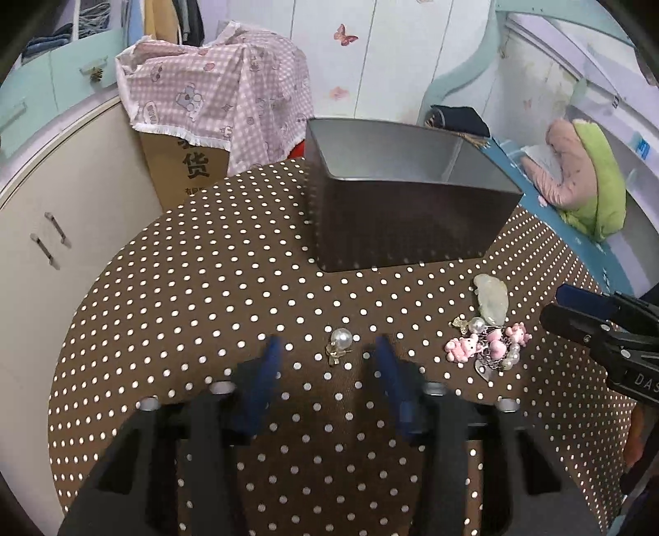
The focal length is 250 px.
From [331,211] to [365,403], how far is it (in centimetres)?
9.8

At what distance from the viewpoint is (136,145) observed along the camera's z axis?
607 millimetres

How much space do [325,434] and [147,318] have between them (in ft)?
0.41

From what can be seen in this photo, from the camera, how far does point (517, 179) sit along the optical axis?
3.234 feet

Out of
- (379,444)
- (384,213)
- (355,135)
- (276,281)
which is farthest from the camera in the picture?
(355,135)

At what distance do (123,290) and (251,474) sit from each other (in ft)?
0.48

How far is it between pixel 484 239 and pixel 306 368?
154 mm

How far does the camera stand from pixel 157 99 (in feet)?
1.63

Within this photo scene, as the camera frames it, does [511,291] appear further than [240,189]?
No

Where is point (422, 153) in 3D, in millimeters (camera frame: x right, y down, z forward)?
(82, -109, 197)

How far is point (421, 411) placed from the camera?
67mm

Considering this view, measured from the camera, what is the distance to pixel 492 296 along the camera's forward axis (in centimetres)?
15.4

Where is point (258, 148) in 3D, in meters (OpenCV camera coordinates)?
(-0.206, -0.365, 0.646)

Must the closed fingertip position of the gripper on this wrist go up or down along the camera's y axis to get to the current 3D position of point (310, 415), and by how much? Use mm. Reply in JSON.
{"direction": "down", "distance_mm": 33}

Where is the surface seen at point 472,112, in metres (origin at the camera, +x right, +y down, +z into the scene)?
(0.779, -0.898, 1.027)

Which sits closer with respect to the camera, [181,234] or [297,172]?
[181,234]

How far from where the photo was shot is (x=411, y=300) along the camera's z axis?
0.16m

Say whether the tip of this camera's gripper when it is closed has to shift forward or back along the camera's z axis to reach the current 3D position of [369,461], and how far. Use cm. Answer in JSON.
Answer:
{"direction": "back", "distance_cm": 3.3}

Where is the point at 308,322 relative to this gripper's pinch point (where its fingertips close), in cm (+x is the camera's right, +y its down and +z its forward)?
(-1.2, -0.9, 1.1)

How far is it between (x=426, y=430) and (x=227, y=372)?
0.10 metres

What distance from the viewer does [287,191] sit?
0.21 m

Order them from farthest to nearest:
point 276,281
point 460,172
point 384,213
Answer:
point 460,172 → point 276,281 → point 384,213

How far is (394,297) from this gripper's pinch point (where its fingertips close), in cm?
5.3

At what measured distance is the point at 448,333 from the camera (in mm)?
144

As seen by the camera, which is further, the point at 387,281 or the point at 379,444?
the point at 387,281

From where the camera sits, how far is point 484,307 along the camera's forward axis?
148 millimetres

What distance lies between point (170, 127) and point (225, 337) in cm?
78.9
